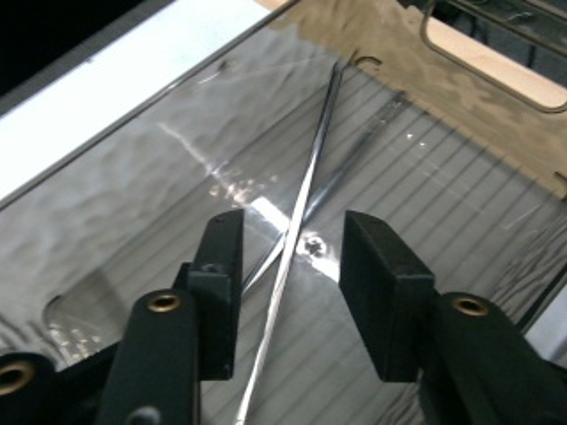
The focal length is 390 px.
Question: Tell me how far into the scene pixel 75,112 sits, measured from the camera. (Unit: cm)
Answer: It's about 25.2 centimetres away.

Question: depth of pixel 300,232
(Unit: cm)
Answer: Depth: 20.9 centimetres.

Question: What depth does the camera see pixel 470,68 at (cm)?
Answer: 21.8 centimetres, roughly.

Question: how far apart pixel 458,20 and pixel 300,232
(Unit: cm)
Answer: About 13.9 centimetres, straight-line.

